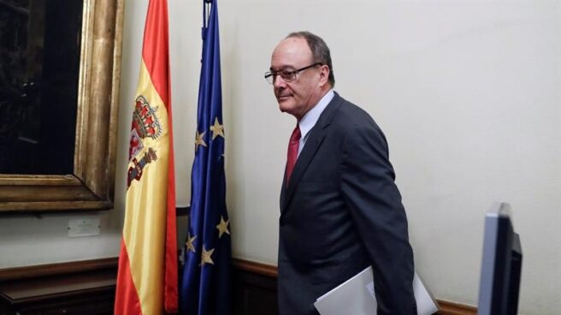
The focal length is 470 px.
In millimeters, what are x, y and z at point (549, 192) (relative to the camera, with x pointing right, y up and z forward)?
(799, -103, 1392)

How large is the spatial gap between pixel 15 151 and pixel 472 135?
172 cm

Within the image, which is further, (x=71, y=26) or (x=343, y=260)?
(x=71, y=26)

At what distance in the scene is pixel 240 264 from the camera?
2305 mm

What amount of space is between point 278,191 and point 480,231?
962 millimetres

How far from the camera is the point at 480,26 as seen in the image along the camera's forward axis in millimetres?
1562

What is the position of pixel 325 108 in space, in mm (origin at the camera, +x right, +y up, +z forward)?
(137, 150, 1426)

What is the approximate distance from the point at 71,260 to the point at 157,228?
0.43 metres

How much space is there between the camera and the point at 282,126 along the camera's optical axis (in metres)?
2.21

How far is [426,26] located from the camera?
1.70 m

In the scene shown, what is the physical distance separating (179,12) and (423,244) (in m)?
1.70

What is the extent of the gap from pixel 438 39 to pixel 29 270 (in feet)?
5.99

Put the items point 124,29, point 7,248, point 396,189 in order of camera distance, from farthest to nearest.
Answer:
point 124,29, point 7,248, point 396,189

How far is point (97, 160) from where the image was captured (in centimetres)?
203

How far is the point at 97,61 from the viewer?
2.04 metres

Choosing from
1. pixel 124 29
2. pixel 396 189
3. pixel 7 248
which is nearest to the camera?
pixel 396 189

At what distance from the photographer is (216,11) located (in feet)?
7.35

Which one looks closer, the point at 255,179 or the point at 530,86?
the point at 530,86

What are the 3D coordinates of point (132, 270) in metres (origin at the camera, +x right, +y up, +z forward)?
(-0.61, -0.47, 1.94)

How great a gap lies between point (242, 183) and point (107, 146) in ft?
2.24

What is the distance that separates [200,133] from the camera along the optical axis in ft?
7.07

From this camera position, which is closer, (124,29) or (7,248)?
(7,248)

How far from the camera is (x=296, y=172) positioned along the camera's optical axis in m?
1.39
